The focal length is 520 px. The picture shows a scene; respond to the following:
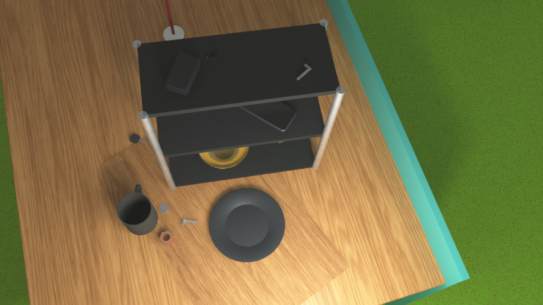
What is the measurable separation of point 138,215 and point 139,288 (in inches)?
7.78

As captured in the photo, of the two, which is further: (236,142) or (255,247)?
(255,247)

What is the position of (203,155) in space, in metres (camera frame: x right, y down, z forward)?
(-0.191, 0.008, 1.469)

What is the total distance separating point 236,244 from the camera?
141.0 centimetres

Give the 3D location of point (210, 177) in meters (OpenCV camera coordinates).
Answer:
(-0.173, 0.071, 1.470)

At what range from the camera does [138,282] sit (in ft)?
4.484

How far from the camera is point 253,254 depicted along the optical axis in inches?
54.89

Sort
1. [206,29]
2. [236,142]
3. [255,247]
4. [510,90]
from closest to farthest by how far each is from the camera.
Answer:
1. [236,142]
2. [255,247]
3. [206,29]
4. [510,90]

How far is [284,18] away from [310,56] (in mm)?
639

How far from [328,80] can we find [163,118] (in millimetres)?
441

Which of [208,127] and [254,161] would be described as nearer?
[208,127]

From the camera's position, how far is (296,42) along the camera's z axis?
1.137m

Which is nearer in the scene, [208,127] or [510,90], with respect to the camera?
[208,127]

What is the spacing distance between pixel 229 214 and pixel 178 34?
62.4 centimetres

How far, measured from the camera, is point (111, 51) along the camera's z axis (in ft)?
5.375

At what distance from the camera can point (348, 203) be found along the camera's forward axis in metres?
1.477

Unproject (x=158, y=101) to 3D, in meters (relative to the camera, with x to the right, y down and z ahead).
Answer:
(-0.232, -0.105, 1.066)

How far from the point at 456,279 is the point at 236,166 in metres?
0.663

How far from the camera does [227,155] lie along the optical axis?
1.494 meters

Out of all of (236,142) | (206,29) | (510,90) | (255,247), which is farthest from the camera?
(510,90)

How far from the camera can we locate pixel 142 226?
1.343m

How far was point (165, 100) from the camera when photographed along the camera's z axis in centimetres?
106.8

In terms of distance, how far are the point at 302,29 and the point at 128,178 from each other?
671 mm
